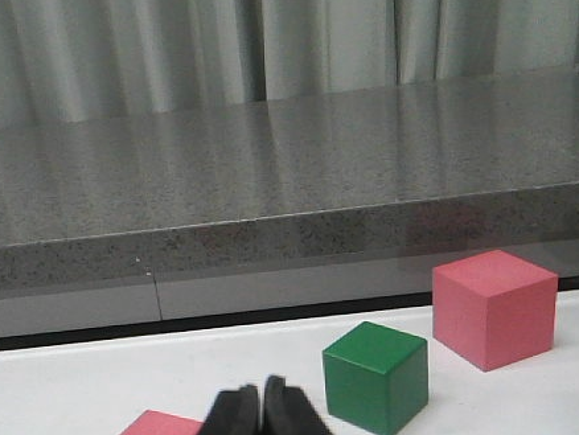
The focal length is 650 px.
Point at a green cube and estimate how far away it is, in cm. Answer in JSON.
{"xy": [377, 365], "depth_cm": 39.3}
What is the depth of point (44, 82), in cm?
110.2
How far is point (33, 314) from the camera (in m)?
0.563
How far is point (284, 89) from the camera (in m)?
1.086
